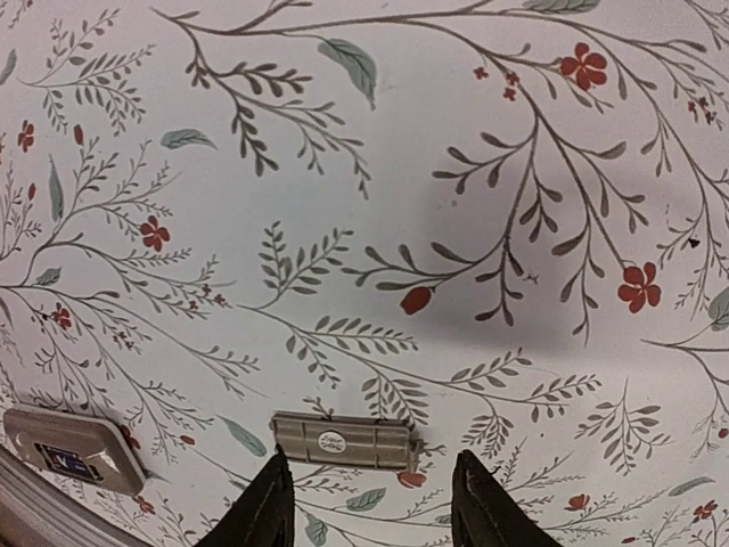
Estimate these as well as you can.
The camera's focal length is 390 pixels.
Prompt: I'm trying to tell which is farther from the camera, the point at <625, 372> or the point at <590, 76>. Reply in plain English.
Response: From the camera's viewpoint, the farther of the point at <625, 372> and the point at <590, 76> is the point at <625, 372>.

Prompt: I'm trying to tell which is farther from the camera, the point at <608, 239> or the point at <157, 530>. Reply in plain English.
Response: From the camera's viewpoint, the farther of the point at <608, 239> and the point at <157, 530> is the point at <157, 530>.

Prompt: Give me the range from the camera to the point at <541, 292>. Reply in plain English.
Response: The depth of the point at <541, 292> is 4.6 in.

